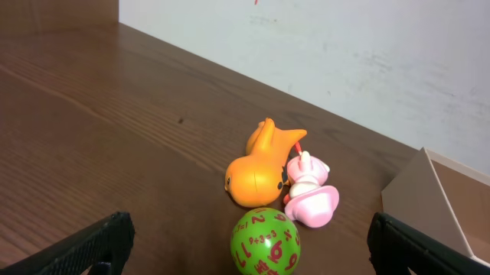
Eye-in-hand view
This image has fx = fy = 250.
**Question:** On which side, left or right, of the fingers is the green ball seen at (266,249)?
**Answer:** Right.

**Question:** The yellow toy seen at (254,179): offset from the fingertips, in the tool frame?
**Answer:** 0.8 cm to the right; 9.0 cm down; 15.6 cm forward.

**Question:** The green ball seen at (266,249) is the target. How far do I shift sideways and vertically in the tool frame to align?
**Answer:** 1.7 cm to the right; 10.6 cm down.

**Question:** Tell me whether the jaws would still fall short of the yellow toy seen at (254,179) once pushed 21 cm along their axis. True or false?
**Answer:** False.

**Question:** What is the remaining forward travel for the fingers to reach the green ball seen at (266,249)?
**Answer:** 7.7 cm.

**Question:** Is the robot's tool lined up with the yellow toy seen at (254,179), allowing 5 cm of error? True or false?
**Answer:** False.

